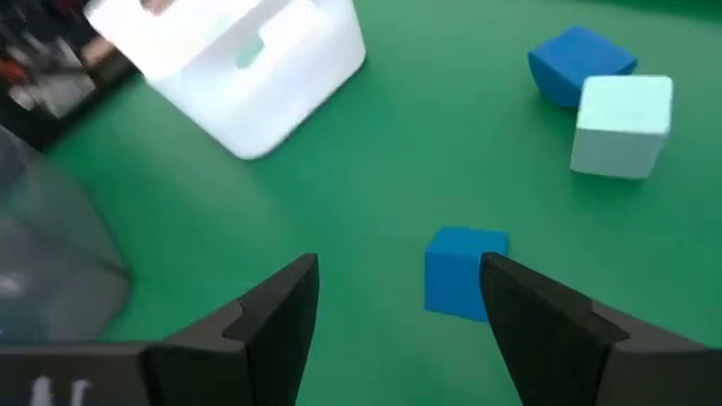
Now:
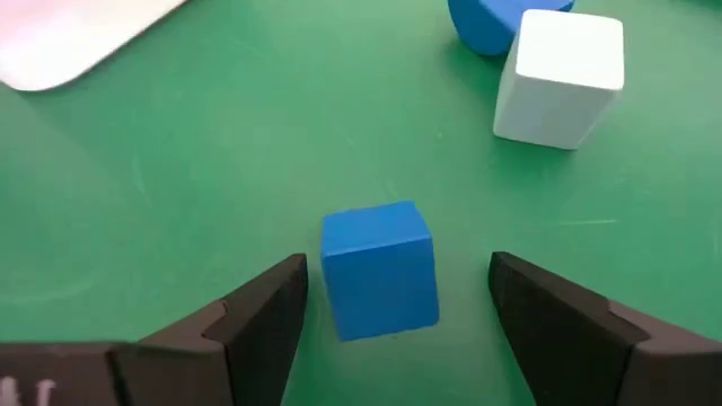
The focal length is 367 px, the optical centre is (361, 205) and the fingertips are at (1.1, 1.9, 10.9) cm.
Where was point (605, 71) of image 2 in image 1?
[654, 120]
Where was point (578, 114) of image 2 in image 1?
[636, 154]
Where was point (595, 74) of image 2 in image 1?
[645, 123]
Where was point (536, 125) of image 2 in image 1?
[605, 162]
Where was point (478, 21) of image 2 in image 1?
[555, 83]
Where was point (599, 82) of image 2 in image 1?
[650, 129]
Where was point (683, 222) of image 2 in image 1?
out of view
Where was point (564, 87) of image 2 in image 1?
[620, 134]
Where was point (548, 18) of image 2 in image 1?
[606, 83]
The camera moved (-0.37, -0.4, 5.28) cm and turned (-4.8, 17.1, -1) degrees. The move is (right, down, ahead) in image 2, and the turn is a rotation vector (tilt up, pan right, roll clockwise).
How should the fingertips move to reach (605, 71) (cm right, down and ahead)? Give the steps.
Match in image 1: (654, 120)
Lens distortion: small
Corrected for the turn = (654, 120) rotated by (4.8, -17.1, 1) degrees = (511, 107)
Parallax in x = 511 − 605 = -94 px
Pixels from centre = 511 − 361 = 150 px
Depth = (focal length × move right − pixels from centre × move ahead) / parallax = (367 × (-0.37) − 150 × 5.28) / (-94) = (-135.79 − 792) / (-94) = -927.79 / (-94) = 9.9 cm
Right of the camera = (x − centre x) × depth / focal length = (605 − 361) × 9.9 / 367 = 6.6 cm
Down from the camera = (y − centre y) × depth / focal length = (71 − 205) × 9.9 / 367 = -3.6 cm
Offset = (right, down, depth) − fingertips = (6.6, -3.6, 9.9) − (1.1, 1.9, 10.9) = (5.5, -5.5, -1.0) cm
Would closing now pinch that exact spot? no
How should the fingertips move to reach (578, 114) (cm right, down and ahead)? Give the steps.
Match in image 1: (636, 154)
Lens distortion: small
Corrected for the turn = (636, 154) rotated by (4.8, -17.1, 1) degrees = (496, 136)
Parallax in x = 496 − 578 = -82 px
Pixels from centre = 496 − 361 = 135 px
Depth = (focal length × move right − pixels from centre × move ahead) / parallax = (367 × (-0.37) − 135 × 5.28) / (-82) = (-135.79 − 712.8) / (-82) = -848.59 / (-82) = 10.3 cm
Right of the camera = (x − centre x) × depth / focal length = (578 − 361) × 10.3 / 367 = 6.1 cm
Down from the camera = (y − centre y) × depth / focal length = (114 − 205) × 10.3 / 367 = -2.6 cm
Offset = (right, down, depth) − fingertips = (6.1, -2.6, 10.3) − (1.1, 1.9, 10.9) = (5.0, -4.5, -0.6) cm
Would closing now pinch that exact spot? no
